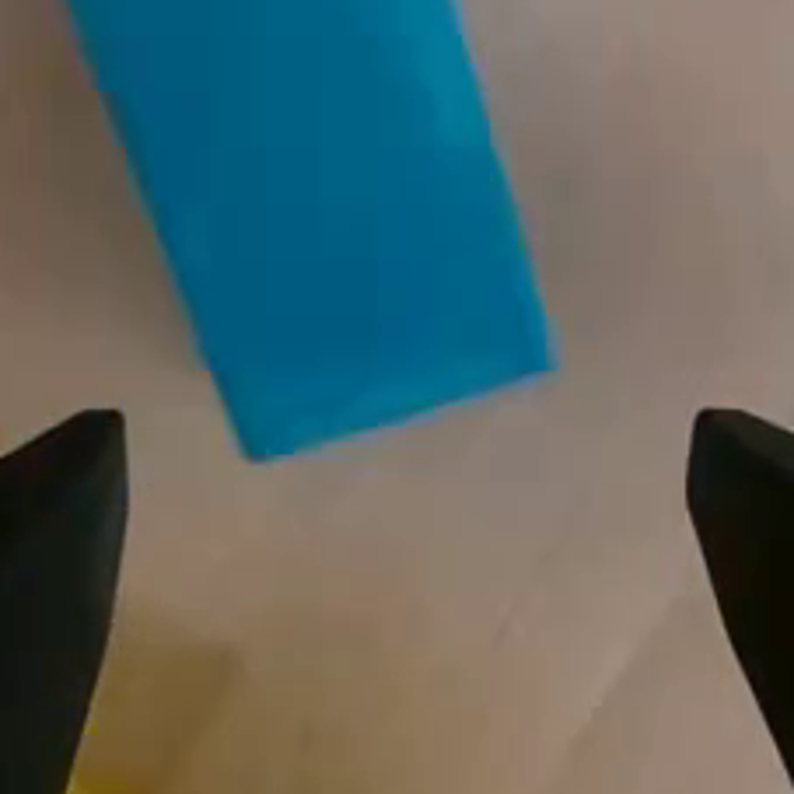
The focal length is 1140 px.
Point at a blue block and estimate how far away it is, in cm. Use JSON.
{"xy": [295, 162], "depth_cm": 11.1}
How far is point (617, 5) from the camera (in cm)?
12.5
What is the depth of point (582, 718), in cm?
15.0
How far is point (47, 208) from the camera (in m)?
0.12
